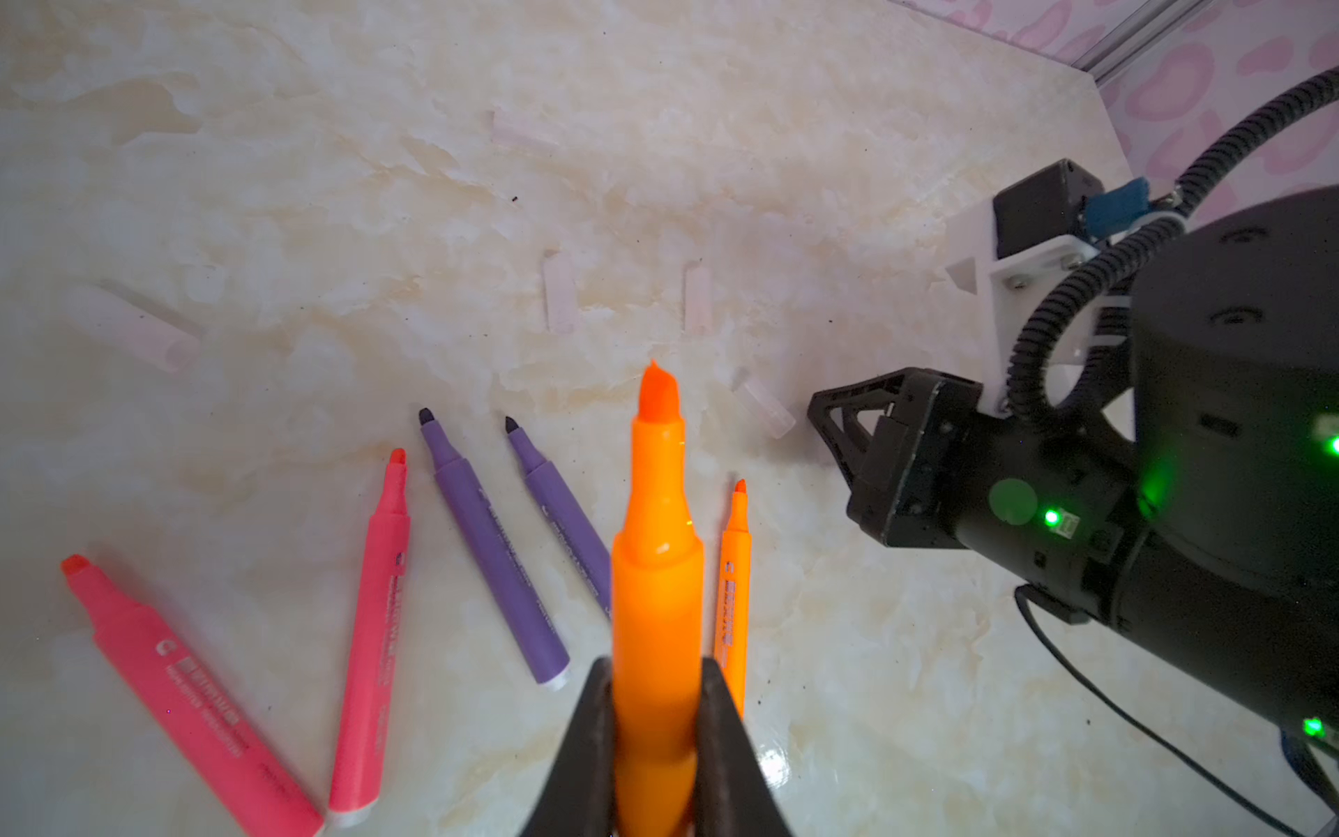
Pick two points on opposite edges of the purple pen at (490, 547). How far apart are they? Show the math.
Real size ~ 12.4 cm
Edges: (421, 409), (561, 686)
Size in pixels = sqrt((561 - 421)**2 + (686 - 409)**2) = 310 px
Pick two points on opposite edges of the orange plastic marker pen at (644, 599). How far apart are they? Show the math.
Real size ~ 1.3 cm
Edges: (612, 599), (701, 599)
Size in pixels = 701 - 612 = 89 px
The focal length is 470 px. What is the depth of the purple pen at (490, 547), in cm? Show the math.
Distance = focal length * real size / size in pixels = 470 * 12.4 / 310 = 18.8 cm
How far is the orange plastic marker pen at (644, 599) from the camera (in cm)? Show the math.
Distance = focal length * real size / size in pixels = 470 * 1.3 / 89 = 6.9 cm
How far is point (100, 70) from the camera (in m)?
0.200
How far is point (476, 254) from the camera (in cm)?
23.8
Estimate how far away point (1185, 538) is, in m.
0.110
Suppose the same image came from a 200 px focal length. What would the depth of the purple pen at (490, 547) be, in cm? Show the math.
Distance = focal length * real size / size in pixels = 200 * 12.4 / 310 = 8.0 cm
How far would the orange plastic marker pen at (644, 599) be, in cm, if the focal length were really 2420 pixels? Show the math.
Distance = focal length * real size / size in pixels = 2420 * 1.3 / 89 = 35.3 cm
